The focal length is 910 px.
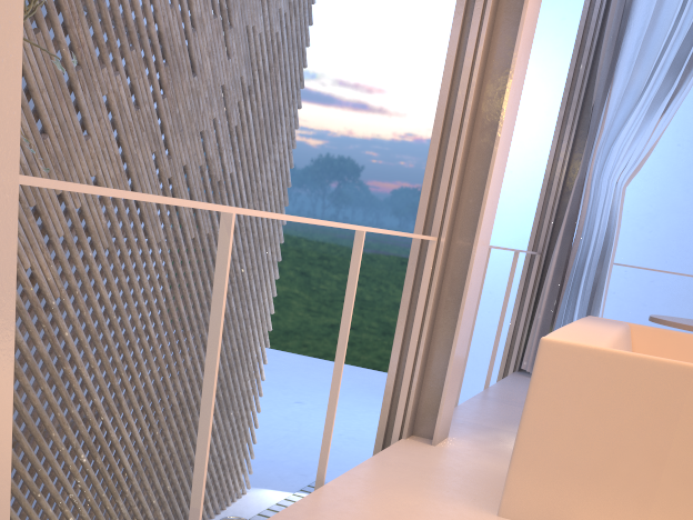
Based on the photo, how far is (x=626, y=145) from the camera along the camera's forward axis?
160 inches

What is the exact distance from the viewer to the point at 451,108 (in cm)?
237

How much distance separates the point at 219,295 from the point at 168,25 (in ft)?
10.6

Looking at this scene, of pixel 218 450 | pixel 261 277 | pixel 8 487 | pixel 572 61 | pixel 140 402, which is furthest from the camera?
pixel 261 277

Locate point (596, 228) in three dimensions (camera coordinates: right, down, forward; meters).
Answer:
(1.02, -0.10, 4.09)

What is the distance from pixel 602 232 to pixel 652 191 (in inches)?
246

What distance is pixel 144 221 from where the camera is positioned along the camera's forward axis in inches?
169

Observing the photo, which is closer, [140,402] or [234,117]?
[140,402]

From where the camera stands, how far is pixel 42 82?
3.36m

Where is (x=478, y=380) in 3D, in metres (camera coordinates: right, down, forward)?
(1.47, 1.30, 10.45)

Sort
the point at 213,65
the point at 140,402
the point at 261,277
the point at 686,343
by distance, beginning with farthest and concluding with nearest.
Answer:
the point at 261,277, the point at 213,65, the point at 140,402, the point at 686,343

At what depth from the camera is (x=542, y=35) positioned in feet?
34.0

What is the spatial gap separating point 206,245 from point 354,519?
3540mm

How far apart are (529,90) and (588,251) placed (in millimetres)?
6556

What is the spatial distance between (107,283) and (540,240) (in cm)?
183

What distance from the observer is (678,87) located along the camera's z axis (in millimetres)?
3986

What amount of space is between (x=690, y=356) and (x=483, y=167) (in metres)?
0.78

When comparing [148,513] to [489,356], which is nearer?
[148,513]

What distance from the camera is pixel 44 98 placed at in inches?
133

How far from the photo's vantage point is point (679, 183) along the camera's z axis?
9.91 metres

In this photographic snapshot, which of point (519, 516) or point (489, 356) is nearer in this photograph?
point (519, 516)

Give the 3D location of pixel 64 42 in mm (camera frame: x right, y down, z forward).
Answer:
(-954, -685, 3487)

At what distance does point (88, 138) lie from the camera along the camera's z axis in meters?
3.71
